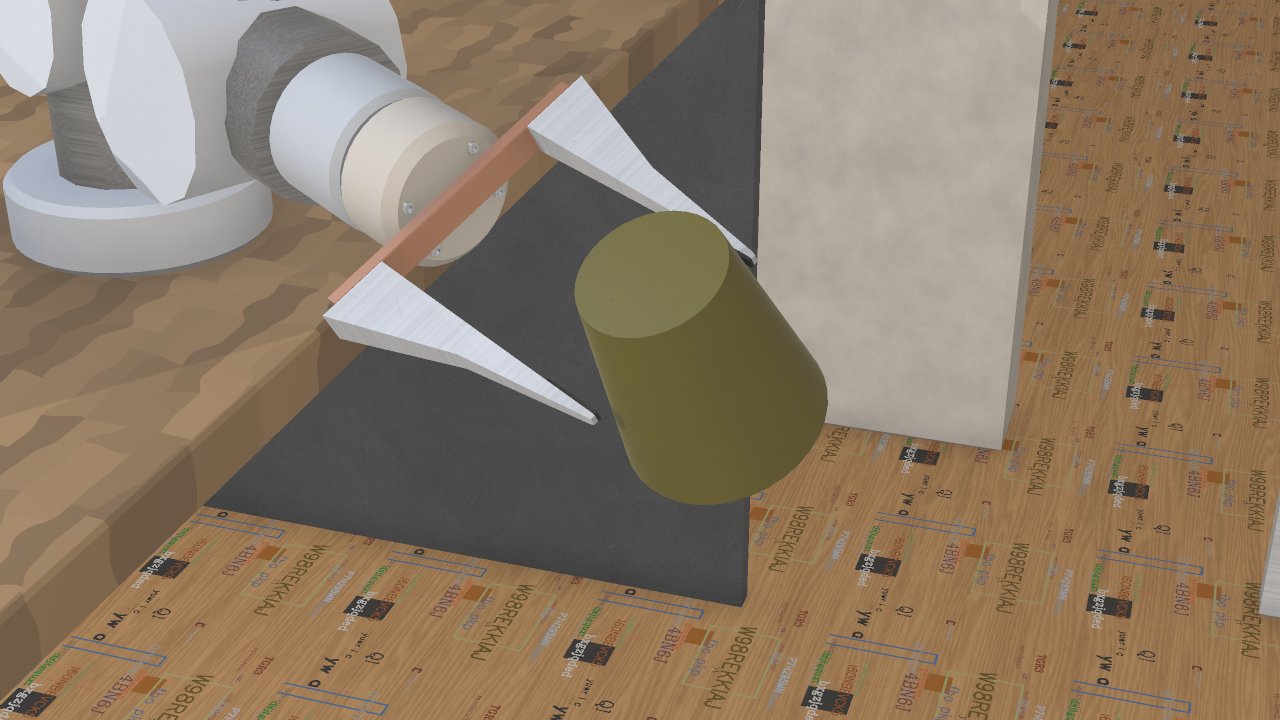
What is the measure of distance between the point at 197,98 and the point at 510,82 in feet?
1.281

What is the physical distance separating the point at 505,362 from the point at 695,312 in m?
0.091

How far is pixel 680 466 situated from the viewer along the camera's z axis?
58.2 cm

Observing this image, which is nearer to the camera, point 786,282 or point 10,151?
point 10,151

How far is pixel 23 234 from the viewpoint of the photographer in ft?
2.736

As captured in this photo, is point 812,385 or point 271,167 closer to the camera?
point 812,385

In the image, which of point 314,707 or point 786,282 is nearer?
point 314,707

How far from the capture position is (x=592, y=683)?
5.123 ft

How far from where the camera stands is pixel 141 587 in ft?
5.559

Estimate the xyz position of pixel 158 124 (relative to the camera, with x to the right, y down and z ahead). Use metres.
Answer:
(-0.199, -0.097, 0.733)

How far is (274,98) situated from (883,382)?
4.244 ft

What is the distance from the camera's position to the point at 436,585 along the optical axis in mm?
1696

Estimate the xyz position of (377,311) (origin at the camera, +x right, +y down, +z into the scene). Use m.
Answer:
(-0.095, -0.017, 0.638)

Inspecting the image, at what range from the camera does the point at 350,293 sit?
647 millimetres

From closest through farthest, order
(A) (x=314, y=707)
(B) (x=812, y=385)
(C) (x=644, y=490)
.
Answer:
(B) (x=812, y=385) → (A) (x=314, y=707) → (C) (x=644, y=490)

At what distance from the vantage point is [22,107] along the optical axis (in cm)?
104.0

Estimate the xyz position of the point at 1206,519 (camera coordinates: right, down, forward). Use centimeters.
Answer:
(57.5, 16.2, 179.7)

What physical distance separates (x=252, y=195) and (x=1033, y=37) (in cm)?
105.1

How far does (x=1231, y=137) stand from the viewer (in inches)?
109.57

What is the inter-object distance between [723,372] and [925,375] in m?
1.376

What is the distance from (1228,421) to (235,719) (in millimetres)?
1129

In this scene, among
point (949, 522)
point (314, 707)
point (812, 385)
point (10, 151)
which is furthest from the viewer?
point (949, 522)

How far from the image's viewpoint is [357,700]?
1541mm
